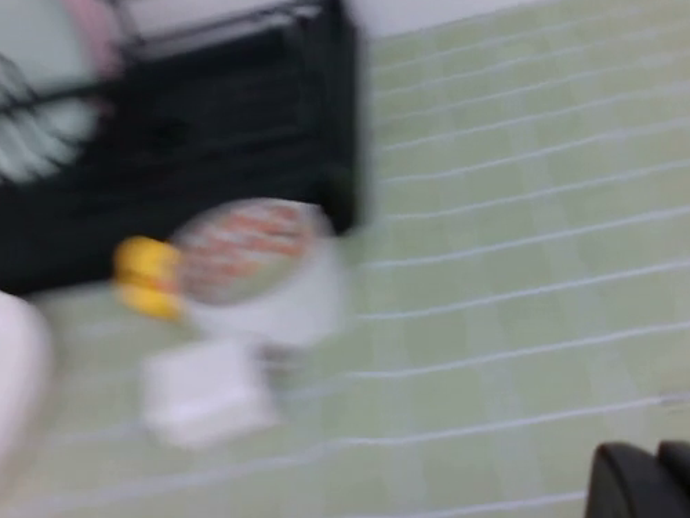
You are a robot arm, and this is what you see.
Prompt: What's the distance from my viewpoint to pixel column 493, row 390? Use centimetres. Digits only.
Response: 39.2

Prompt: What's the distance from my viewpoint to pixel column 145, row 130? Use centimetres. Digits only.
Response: 63.1

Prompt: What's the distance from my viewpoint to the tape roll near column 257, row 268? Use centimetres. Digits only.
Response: 49.1

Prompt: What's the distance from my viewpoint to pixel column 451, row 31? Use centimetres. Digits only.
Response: 65.7

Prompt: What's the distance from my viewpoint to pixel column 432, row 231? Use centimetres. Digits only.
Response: 48.4

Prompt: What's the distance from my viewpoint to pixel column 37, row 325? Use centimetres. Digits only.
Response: 51.1

